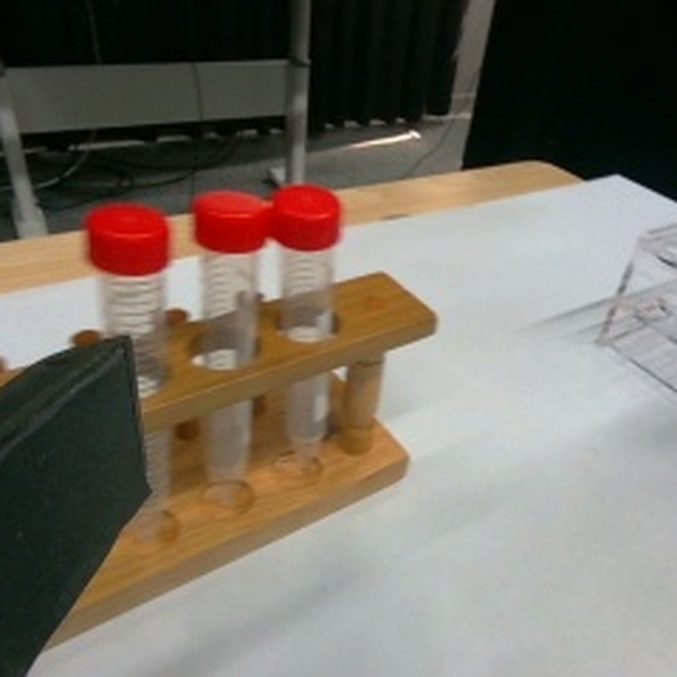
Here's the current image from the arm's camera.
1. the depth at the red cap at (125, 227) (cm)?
Approximately 15.1 cm.
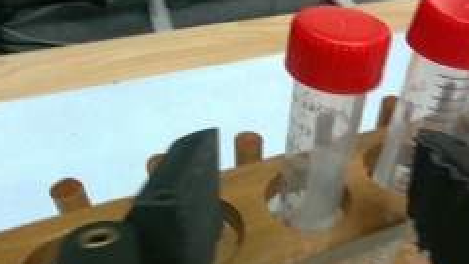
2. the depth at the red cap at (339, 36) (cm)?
Approximately 8.2 cm.
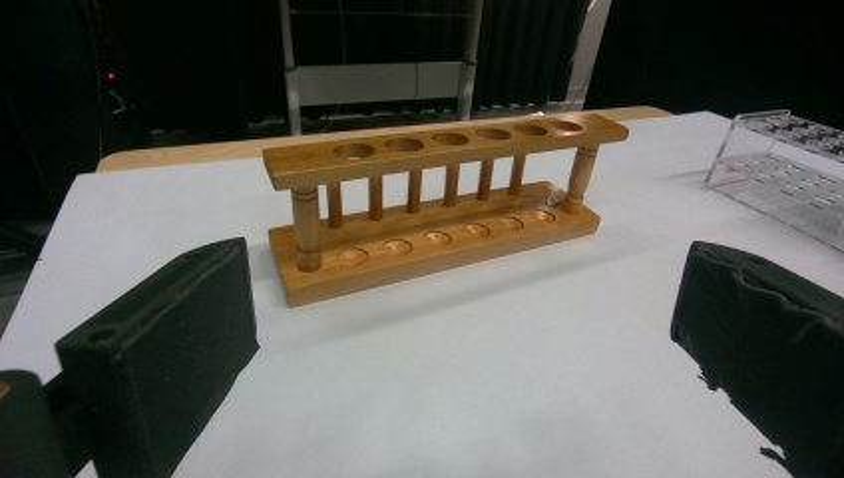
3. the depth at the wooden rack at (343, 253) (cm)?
Approximately 27.7 cm.
